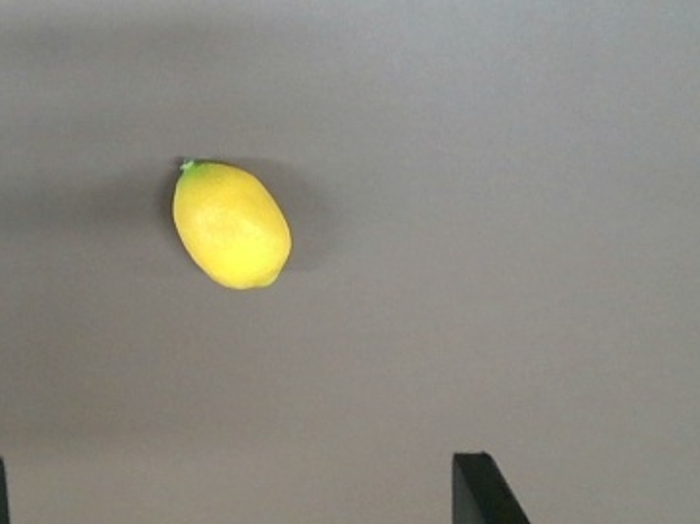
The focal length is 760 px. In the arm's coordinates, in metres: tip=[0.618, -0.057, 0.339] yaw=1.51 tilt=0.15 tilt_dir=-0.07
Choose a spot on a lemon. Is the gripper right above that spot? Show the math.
Lemon: at (227, 218)
Going straight down, the gripper lands at: (260, 145)
Gap right in the picture: about -0.019 m
Gap up in the picture: about -0.035 m
Picture right, in the arm's axes = (cos(yaw), sin(yaw)) = (cos(1.51), sin(1.51)) = (0.061, 0.998)
Picture up, in the arm's axes = (-sin(yaw), cos(yaw)) = (-0.998, 0.061)
Move = gap right * picture right + gap up * picture up = -0.019 * (0.061, 0.998) + (-0.035) * (-0.998, 0.061) = (0.034, -0.021) m
Goal = tip + move = (0.618, -0.057) + (0.034, -0.021) = (0.652, -0.078) m
Length of the move = sqrt(0.034^2 + (-0.021)^2) = 0.040 m
Lined up (within 0.02 m)? 0.040 >= 0.02, so no
